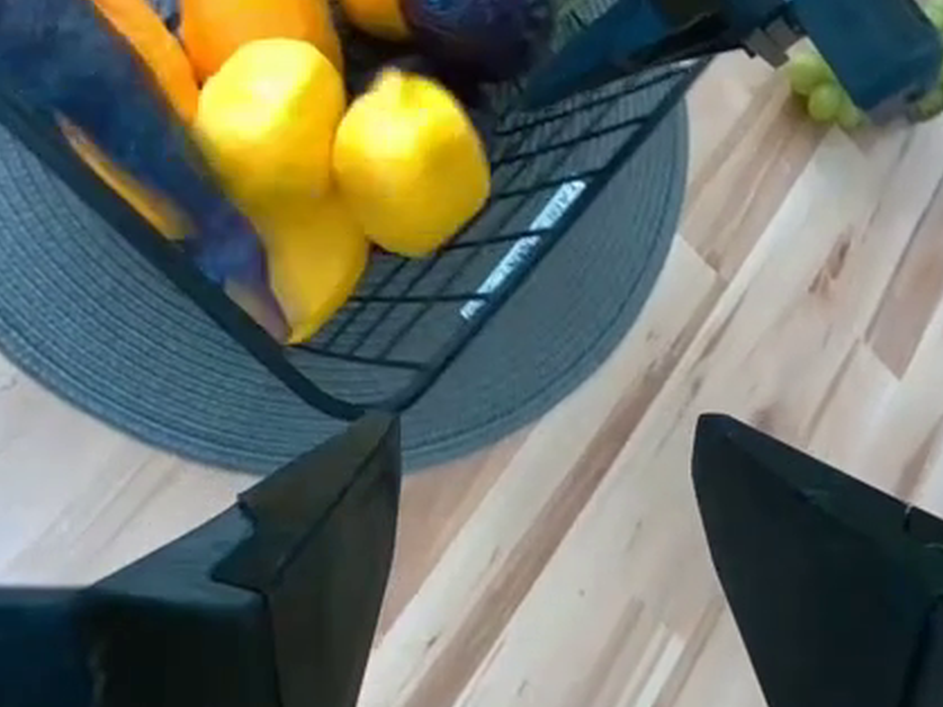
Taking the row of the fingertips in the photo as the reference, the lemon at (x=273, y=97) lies above it.
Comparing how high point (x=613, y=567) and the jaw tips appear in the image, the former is lower.
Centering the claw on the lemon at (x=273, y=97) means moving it 84 mm left and 43 mm up.
